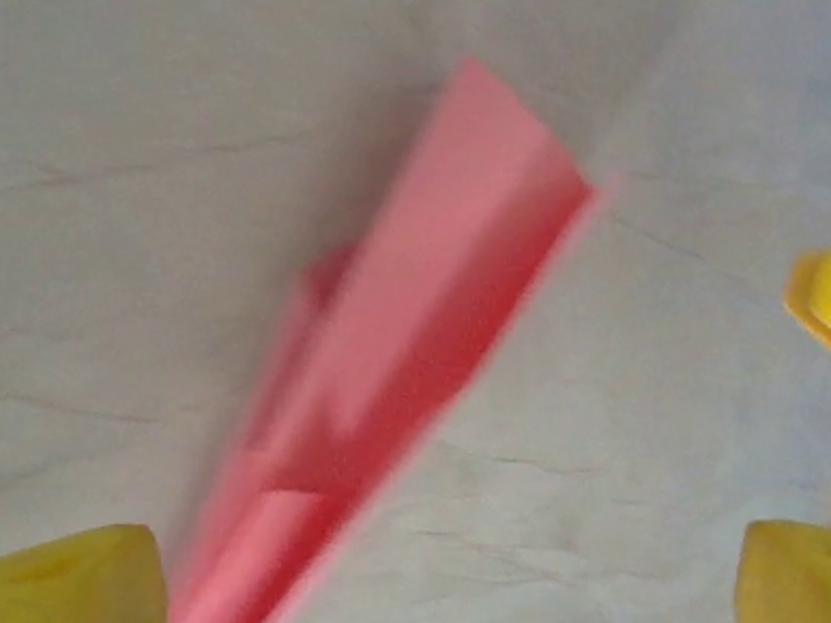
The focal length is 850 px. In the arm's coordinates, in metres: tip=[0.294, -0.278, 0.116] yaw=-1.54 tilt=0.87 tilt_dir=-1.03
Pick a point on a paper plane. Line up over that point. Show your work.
Paper plane: at (411, 355)
Spot straight below the gripper: (82, 412)
Offset right in the picture: about 0.083 m
Offset up in the picture: about -0.002 m
Picture right, in the arm's axes = (cos(yaw), sin(yaw)) = (cos(-1.54), sin(-1.54)) = (0.031, -1.000)
Picture up, in the arm's axes = (-sin(yaw), cos(yaw)) = (1.000, 0.031)
Move = offset right * picture right + offset up * picture up = 0.083 * (0.031, -1.000) + (-0.002) * (1.000, 0.031) = (0.001, -0.083) m
Goal = tip + move = (0.294, -0.278) + (0.001, -0.083) = (0.295, -0.361) m
Length of the move = sqrt(0.001^2 + (-0.083)^2) = 0.083 m
Lined up already (within 0.02 m)? 0.083 >= 0.02, so no
